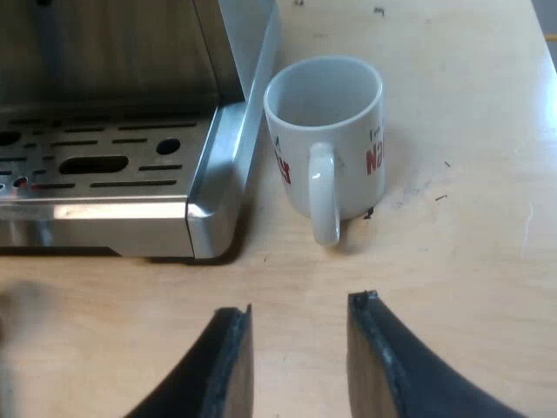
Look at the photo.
[INFO] sensor-to-empty white mug distance (cm): 34
[INFO] the empty white mug real-world length (cm): 14
[INFO] true width of the empty white mug (cm): 8
